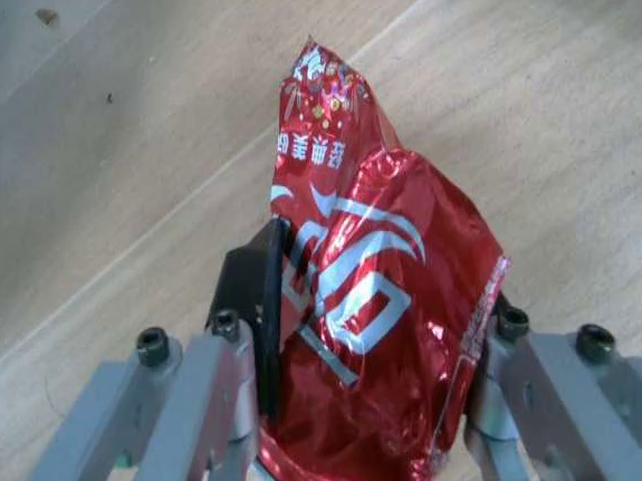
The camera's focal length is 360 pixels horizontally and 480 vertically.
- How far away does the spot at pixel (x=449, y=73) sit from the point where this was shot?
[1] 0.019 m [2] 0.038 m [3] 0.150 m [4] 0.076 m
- [3]
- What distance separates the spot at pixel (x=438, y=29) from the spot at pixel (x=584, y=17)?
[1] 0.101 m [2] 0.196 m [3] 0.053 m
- [3]
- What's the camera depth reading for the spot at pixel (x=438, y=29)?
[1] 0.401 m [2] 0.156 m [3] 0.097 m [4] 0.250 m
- [2]
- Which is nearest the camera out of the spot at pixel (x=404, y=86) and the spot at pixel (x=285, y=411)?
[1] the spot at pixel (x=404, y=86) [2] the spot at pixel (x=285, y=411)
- [2]
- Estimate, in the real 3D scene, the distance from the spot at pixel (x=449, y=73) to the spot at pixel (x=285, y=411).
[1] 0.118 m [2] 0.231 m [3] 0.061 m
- [1]
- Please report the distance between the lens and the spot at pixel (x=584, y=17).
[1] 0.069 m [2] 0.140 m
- [2]
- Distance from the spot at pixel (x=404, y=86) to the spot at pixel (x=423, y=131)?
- 0.018 m.
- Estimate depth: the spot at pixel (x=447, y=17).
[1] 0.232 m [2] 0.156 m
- [2]
